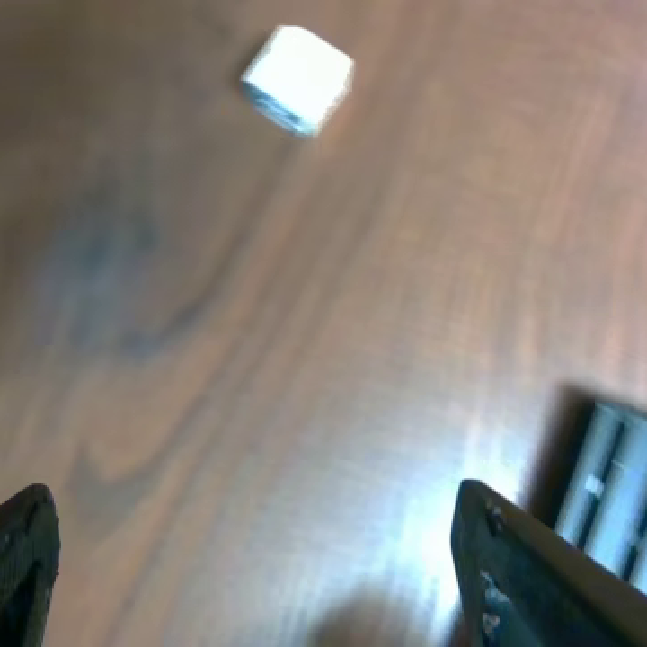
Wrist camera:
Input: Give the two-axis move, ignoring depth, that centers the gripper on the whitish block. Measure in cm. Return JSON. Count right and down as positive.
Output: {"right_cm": 2.1, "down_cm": -6.2}
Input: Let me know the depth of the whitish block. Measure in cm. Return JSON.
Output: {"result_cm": 24.9}
